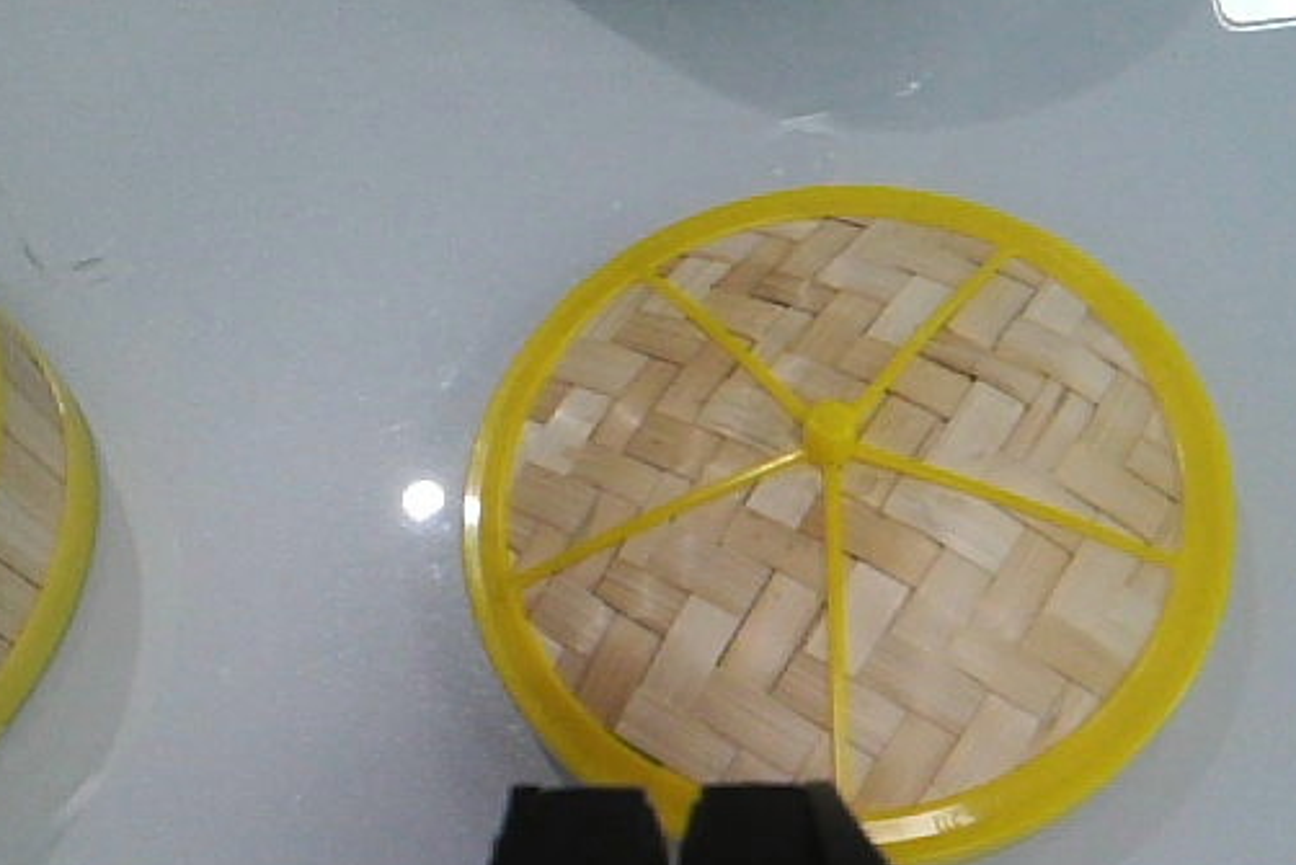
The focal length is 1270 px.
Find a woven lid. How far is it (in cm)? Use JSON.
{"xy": [850, 484], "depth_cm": 34.6}
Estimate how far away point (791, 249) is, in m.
0.40
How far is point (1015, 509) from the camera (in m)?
0.34
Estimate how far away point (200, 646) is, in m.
0.39
